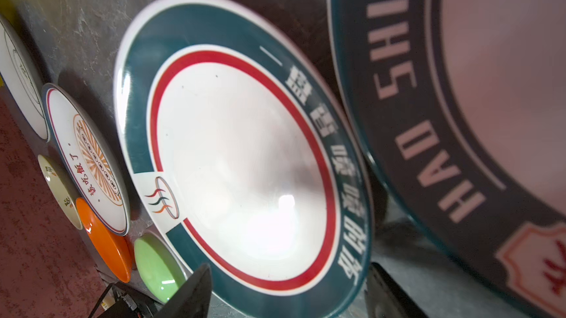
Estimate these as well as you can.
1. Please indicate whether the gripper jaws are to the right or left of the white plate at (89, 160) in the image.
Right
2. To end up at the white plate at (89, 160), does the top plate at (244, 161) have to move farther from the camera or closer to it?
Farther
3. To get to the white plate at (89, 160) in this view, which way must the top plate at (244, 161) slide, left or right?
Left
